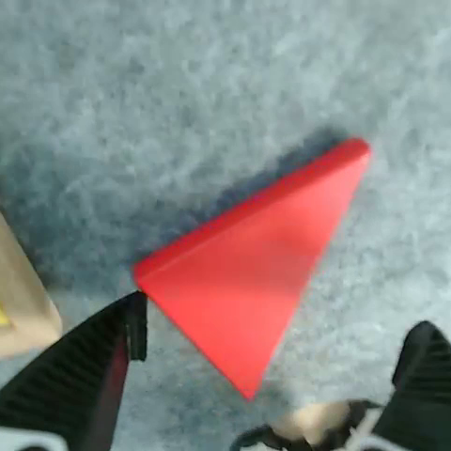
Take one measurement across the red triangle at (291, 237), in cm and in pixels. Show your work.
Real size ≈ 6.6 cm
Opposite edges: (188, 336), (365, 168)
Size in the image = sqrt((365 - 188)^2 + (336 - 168)^2) = 244 px
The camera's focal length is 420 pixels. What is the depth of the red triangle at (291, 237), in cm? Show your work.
Distance = focal length * real size / size in the image = 420 * 6.6 / 244 = 11.4 cm
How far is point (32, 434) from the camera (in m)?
0.07
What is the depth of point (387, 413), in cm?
7.9
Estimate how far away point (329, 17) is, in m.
0.09
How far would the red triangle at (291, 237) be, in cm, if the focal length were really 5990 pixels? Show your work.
Distance = focal length * real size / size in the image = 5990 * 6.6 / 244 = 162.0 cm
